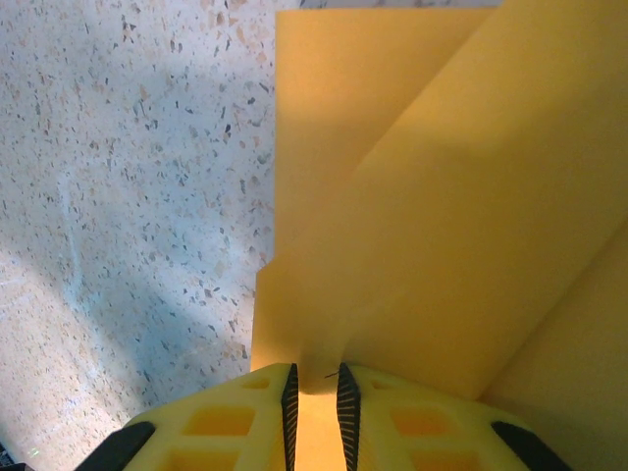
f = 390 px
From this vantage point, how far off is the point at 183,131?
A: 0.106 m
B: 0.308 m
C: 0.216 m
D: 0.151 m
A
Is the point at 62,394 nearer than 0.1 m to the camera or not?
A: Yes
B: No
B
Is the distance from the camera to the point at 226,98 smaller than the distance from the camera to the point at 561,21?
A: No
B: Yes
A
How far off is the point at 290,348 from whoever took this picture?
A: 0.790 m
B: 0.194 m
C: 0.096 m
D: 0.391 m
C
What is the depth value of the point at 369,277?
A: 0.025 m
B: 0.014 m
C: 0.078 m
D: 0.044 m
C
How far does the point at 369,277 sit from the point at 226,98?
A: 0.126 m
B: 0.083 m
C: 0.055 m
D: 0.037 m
C
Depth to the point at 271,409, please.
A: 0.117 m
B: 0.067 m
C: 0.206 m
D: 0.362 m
B
